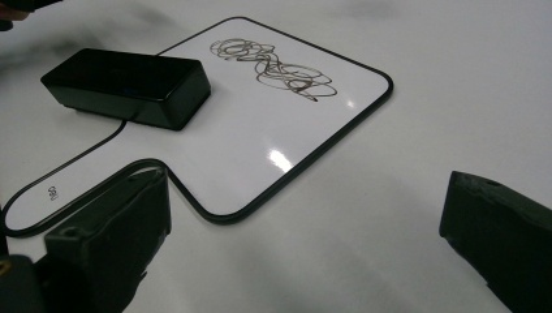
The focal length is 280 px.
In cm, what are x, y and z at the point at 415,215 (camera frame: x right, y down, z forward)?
(7.0, 3.0, 14.0)

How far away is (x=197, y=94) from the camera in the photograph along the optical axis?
0.673ft

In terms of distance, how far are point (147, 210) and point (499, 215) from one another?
0.282 ft

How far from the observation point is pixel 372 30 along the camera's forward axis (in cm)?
25.6

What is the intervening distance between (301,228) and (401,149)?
0.077m

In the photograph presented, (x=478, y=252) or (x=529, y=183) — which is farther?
(x=529, y=183)

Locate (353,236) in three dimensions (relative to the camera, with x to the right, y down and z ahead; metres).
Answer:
(0.038, 0.039, 0.138)

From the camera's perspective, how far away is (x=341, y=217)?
0.478 ft

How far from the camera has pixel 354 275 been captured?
127 mm

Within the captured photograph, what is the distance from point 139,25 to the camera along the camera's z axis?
0.340 metres

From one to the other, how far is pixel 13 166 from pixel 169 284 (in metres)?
0.167

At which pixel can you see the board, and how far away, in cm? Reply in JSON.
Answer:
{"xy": [293, 111], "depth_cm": 19.5}

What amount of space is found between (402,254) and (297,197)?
2.30 inches

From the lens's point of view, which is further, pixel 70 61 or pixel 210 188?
pixel 70 61

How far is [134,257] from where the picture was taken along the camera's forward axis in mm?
65

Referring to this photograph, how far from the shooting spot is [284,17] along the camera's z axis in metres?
0.298

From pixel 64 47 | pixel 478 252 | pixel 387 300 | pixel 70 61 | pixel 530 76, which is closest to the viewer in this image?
pixel 478 252

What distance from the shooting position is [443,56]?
21.7cm
